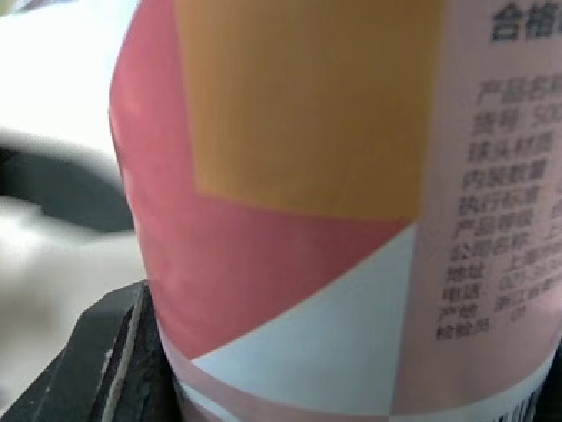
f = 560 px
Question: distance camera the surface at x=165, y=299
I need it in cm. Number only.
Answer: 6.1

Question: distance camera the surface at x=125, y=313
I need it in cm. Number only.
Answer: 7.2

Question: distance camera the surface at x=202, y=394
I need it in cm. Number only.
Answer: 6.3

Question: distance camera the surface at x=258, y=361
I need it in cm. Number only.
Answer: 5.6

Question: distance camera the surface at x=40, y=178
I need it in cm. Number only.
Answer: 16.9

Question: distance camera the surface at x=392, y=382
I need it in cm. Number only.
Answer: 5.5

